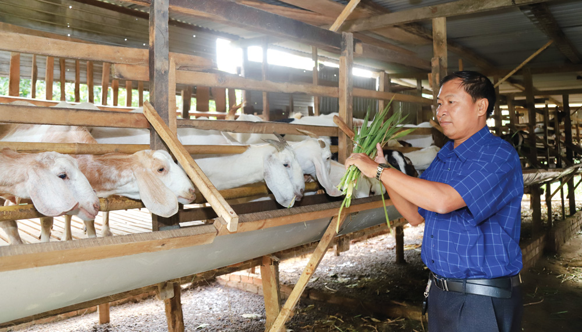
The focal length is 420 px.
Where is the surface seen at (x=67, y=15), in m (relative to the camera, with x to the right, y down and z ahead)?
(-3.59, -2.41, 6.79)

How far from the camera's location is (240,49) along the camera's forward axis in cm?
802

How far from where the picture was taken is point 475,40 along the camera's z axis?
729cm

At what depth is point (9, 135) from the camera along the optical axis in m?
3.20

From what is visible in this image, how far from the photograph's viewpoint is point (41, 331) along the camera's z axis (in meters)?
5.20

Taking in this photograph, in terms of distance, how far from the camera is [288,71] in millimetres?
9211

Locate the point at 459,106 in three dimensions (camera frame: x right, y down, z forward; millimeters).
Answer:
(879, -313, 2203)

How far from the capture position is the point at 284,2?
17.3 ft

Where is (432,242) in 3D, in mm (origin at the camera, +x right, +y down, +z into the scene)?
(763, 412, 2283)

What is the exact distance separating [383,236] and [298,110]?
375 centimetres

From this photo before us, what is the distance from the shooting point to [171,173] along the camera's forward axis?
2408mm

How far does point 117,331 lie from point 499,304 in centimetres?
457

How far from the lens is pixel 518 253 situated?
7.18 ft

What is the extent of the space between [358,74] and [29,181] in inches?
373

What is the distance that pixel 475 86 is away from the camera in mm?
2184

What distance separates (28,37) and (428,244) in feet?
7.77

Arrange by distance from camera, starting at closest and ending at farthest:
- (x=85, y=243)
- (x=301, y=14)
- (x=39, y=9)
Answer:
(x=85, y=243) < (x=301, y=14) < (x=39, y=9)

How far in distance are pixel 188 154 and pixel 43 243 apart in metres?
0.82

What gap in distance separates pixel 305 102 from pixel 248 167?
7801mm

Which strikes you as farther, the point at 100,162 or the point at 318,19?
the point at 318,19

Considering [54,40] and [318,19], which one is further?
[318,19]

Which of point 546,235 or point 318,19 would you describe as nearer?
point 318,19

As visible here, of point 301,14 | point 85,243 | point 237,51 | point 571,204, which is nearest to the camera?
point 85,243
